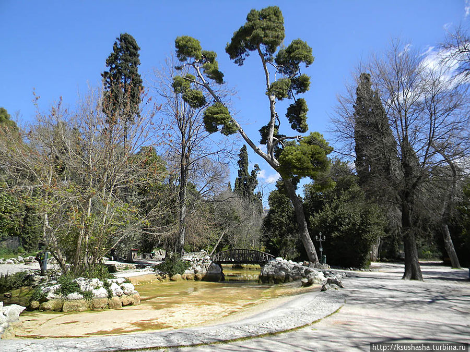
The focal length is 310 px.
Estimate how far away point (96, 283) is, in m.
8.305
